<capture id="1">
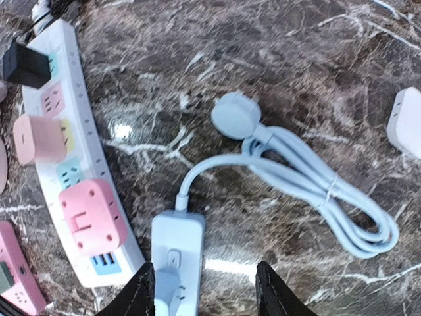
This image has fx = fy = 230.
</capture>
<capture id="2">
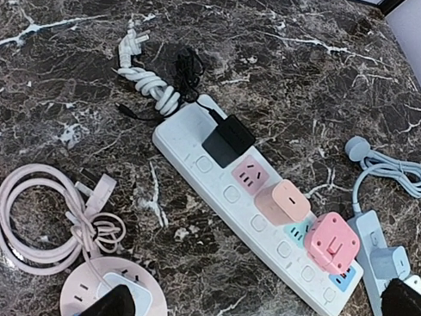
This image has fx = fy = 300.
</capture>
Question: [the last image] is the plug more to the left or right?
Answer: Right.

